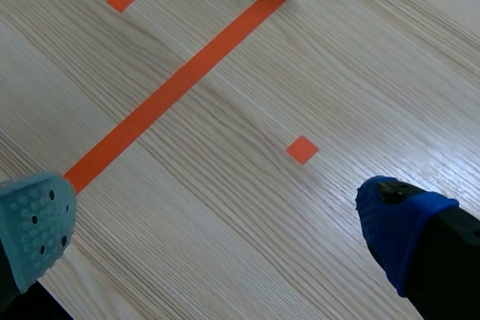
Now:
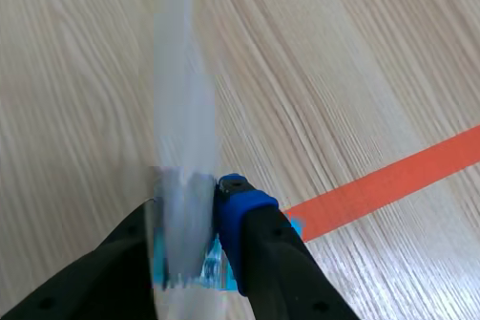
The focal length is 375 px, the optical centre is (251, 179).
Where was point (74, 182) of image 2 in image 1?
out of view
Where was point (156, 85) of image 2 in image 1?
out of view
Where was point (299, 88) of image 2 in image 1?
out of view
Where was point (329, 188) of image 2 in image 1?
out of view
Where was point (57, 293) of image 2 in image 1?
on the gripper
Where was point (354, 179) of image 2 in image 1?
out of view
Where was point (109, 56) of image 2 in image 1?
out of view
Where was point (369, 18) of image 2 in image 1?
out of view
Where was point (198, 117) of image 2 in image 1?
out of view
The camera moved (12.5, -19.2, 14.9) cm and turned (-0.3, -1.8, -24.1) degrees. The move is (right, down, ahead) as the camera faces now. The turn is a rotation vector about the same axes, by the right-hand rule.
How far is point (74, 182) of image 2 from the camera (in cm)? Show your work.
Same point in image 1: out of view, so can't triangulate
Depth by eye: about 20.4 cm
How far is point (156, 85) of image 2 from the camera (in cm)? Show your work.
Same point in image 1: out of view, so can't triangulate
Depth by eye: about 22.3 cm
